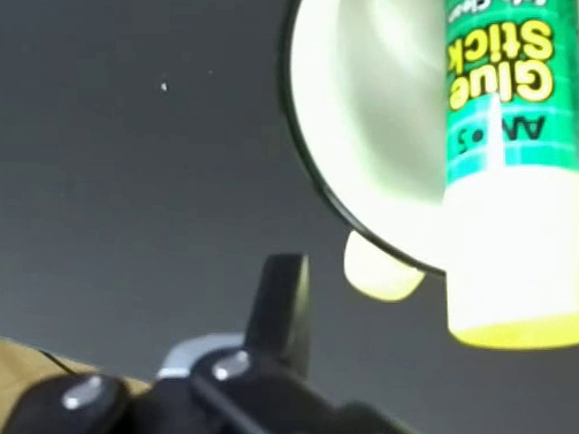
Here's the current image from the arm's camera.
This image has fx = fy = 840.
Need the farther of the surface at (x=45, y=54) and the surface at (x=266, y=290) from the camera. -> The surface at (x=45, y=54)
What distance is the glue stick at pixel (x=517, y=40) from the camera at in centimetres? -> Around 16.2 cm
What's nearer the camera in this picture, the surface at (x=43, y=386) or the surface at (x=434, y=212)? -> The surface at (x=43, y=386)
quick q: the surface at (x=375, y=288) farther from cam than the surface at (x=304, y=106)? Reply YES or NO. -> YES
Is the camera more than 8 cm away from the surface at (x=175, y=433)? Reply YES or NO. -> YES
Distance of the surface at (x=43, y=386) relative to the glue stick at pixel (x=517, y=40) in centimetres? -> Around 10.7 cm
